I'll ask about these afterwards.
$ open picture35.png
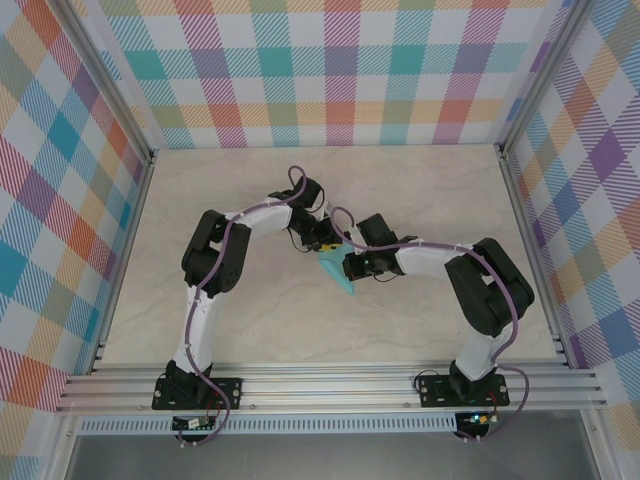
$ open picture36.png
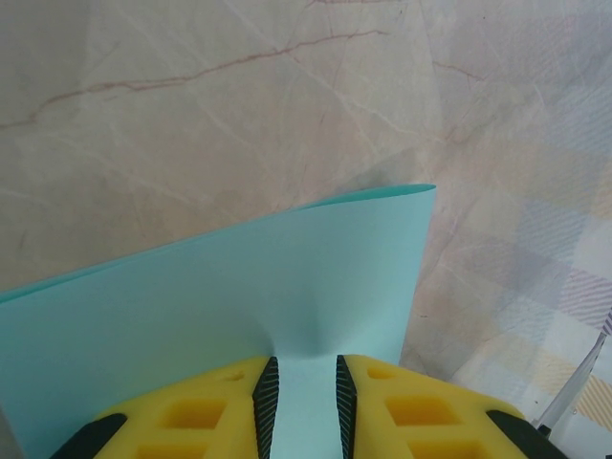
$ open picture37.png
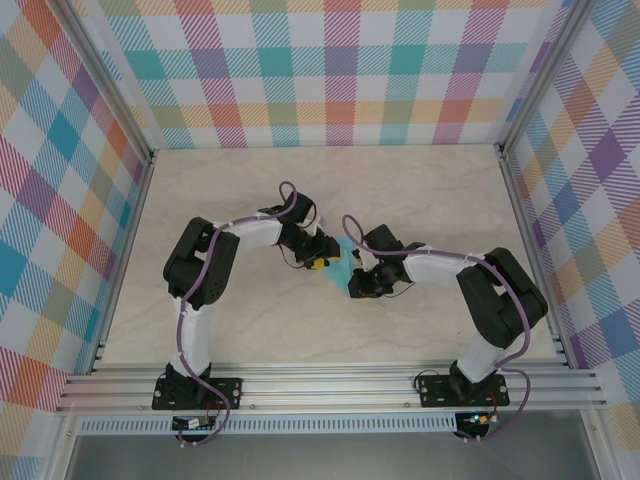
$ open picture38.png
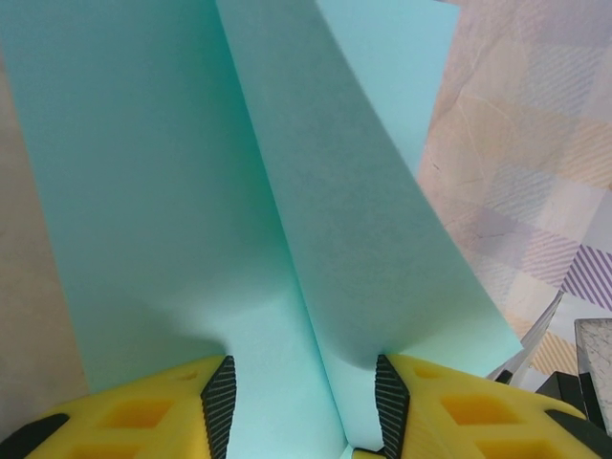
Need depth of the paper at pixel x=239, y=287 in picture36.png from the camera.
I'd estimate 7.6 cm.
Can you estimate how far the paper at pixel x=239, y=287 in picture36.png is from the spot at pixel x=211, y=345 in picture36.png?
It comes to 1.3 cm.
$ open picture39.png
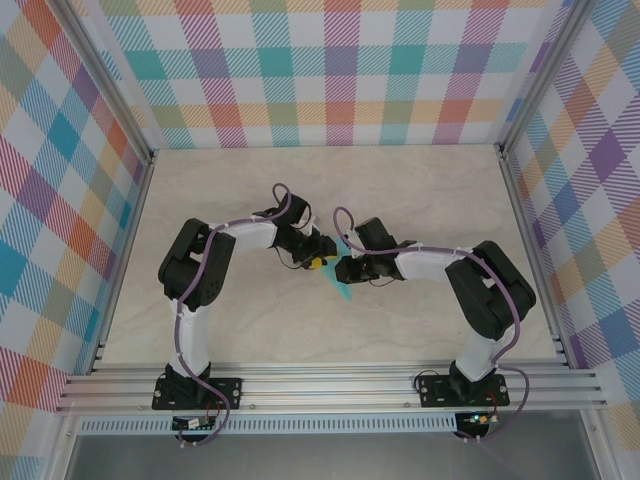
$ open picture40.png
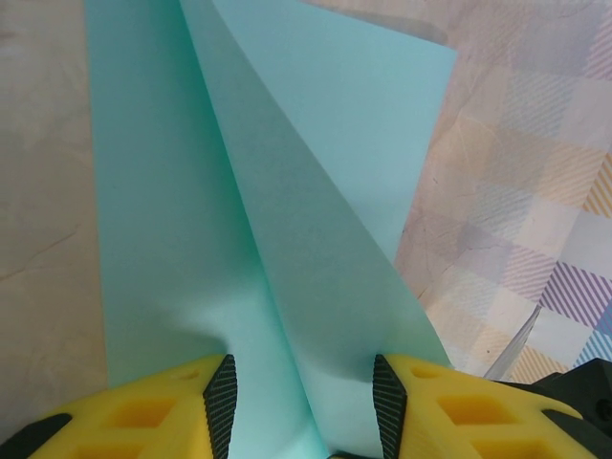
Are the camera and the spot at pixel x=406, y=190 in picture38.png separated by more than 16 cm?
No.
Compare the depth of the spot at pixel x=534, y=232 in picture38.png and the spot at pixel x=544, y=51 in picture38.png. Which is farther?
Probably the spot at pixel x=534, y=232 in picture38.png.
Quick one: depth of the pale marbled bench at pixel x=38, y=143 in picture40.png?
Approximately 4.9 cm.
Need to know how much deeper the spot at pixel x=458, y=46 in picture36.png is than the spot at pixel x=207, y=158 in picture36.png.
By about 3.2 cm.
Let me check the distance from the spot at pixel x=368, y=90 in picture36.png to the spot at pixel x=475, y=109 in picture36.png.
4.9 cm or so.
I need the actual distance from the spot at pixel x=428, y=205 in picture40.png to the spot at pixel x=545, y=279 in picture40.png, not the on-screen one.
I'd say 47.3 cm.
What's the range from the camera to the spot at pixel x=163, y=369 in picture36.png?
Roughly 7.1 cm.
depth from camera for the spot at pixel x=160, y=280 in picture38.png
Around 7.0 cm.
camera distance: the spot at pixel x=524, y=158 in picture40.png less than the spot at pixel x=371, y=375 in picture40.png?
No.
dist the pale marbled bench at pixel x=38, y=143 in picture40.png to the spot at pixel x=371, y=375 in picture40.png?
Close to 9.0 cm.
